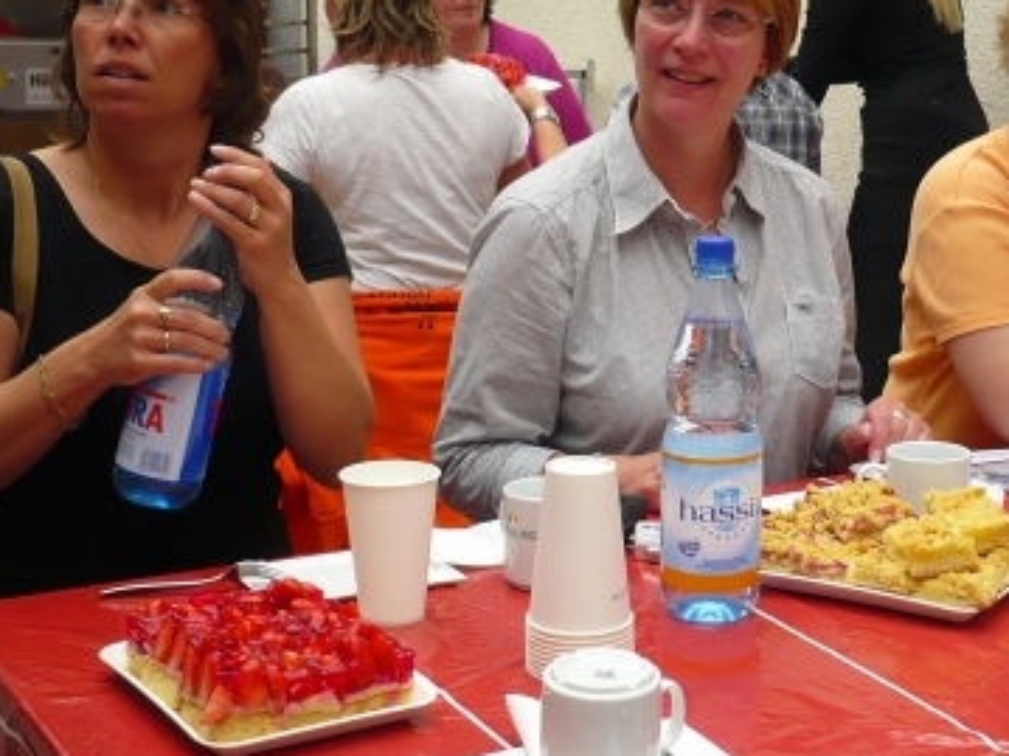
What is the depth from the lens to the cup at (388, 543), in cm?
169.6
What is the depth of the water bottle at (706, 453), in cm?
168.4
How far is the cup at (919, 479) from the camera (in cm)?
194.5
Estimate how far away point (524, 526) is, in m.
1.759
